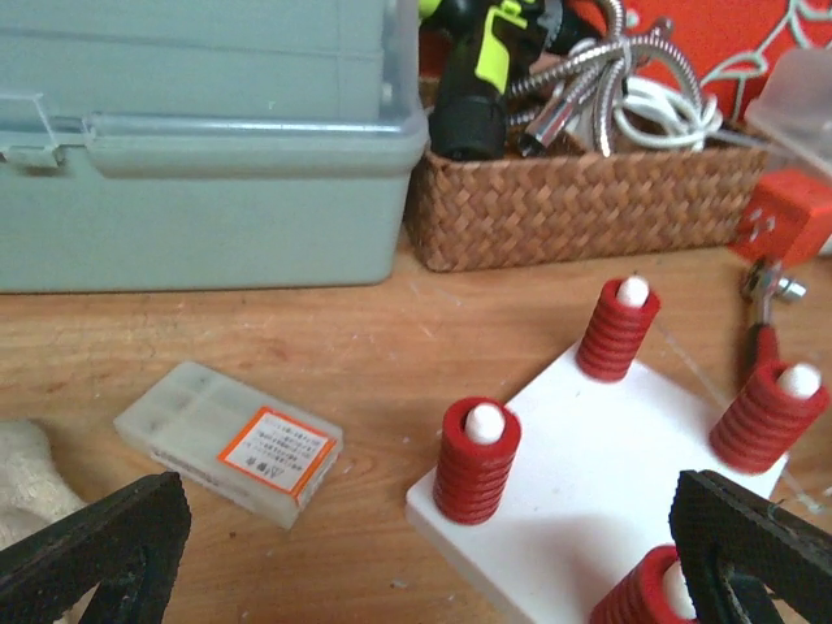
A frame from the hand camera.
1. fingertips—the labelled plastic case located at (232, 445) distance? A rough figure will do.
16 cm
2. The grey toolbox located at (195, 143): how do the jaws need to move on all three axes to get there? A rough figure will do.
Left by 12 cm, then up by 4 cm, then forward by 19 cm
3. Work out how far left or right the white base plate located at (584, 449) is from the claw. A rough figure will do.
Right by 8 cm
4. What is the projected distance from the fingertips to the white base plate located at (584, 449) along the approach direction? A rough figure will do.
13 cm
